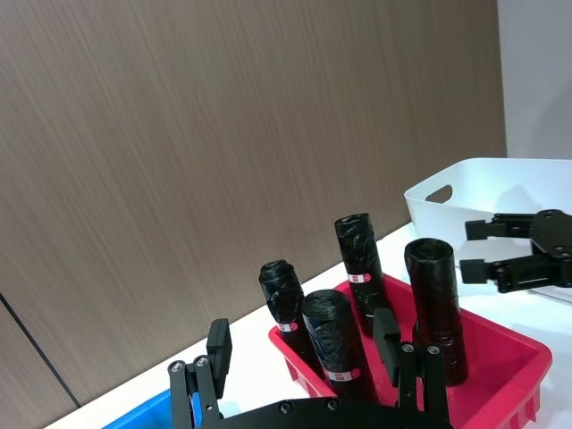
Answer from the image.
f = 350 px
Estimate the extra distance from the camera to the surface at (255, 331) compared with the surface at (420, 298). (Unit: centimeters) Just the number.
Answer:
22.6
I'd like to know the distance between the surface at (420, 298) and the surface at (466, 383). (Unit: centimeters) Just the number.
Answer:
11.6
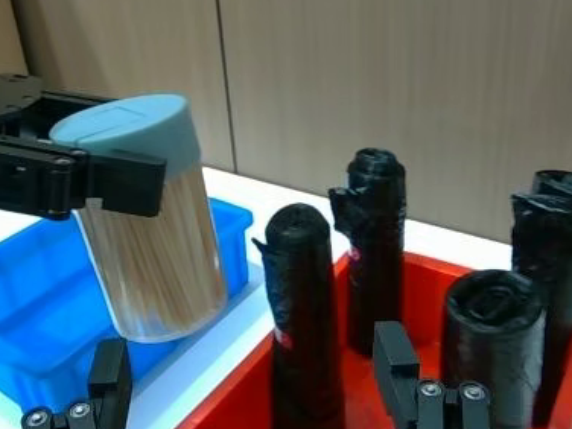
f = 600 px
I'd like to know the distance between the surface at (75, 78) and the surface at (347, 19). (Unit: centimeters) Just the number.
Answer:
48.5
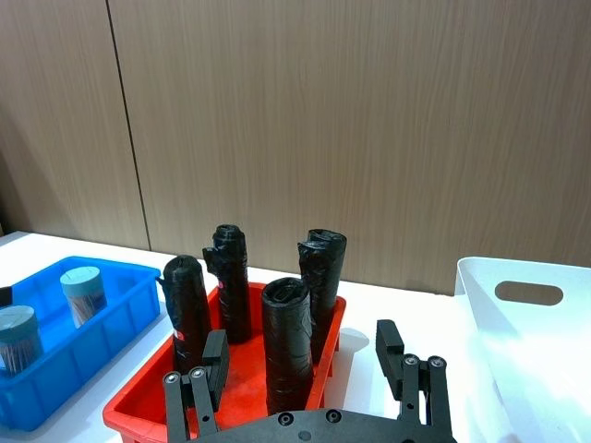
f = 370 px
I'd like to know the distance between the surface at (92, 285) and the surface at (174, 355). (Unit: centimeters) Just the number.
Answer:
19.2
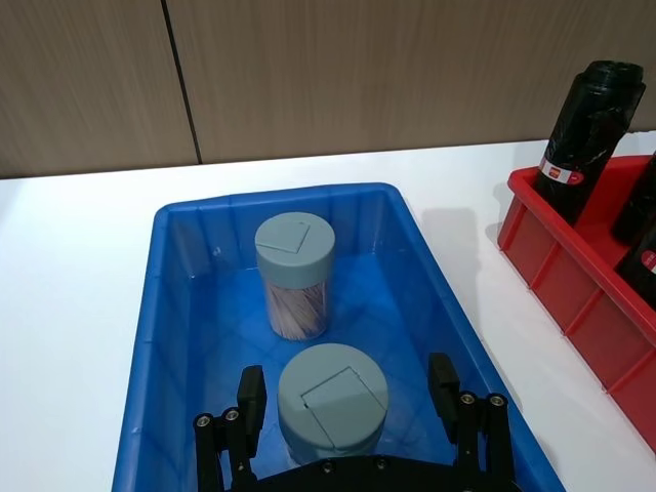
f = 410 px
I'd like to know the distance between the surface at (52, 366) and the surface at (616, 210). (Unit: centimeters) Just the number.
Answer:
48.4
